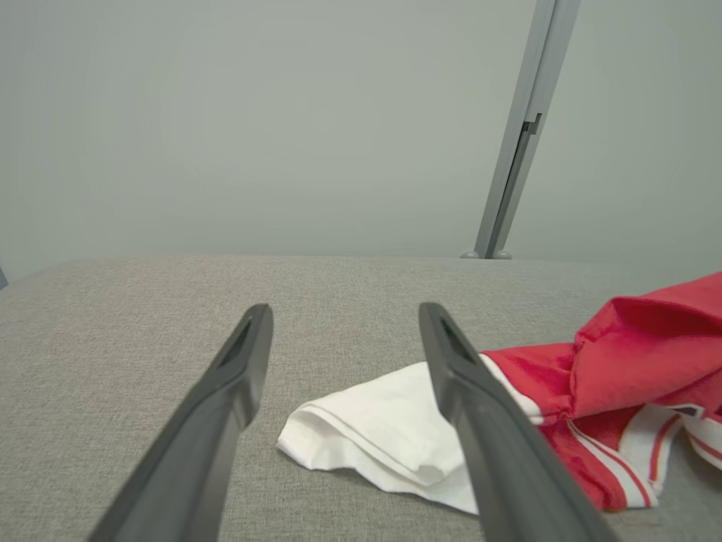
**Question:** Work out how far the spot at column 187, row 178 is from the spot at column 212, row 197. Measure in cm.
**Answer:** 5.1

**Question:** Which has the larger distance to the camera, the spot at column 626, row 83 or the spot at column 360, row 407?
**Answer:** spot at column 626, row 83

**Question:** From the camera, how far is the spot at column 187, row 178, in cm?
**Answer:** 65.2

